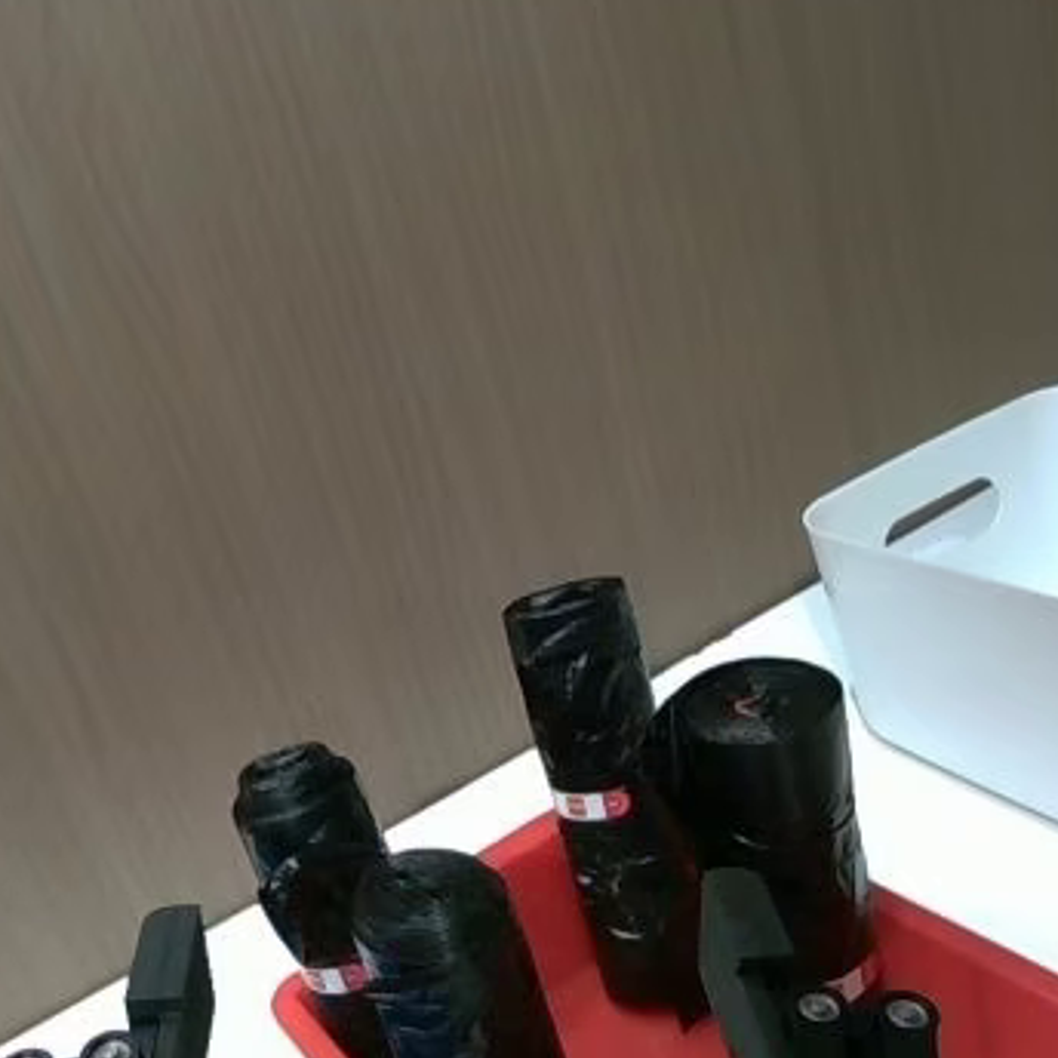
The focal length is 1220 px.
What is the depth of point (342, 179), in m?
0.566
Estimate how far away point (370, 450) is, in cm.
59.7
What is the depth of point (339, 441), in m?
0.589
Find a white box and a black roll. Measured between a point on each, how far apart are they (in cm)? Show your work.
White box: at (1038, 632), depth: about 45.1 cm
Black roll: at (456, 994), depth: about 29.4 cm
Difference across the image: about 23.7 cm
Depth difference = 45.1 - 29.4 = 15.7 cm
Distance = sqrt(difference across the image^2 + depth difference^2) = sqrt(23.7^2 + 15.7^2) = 28.4 cm
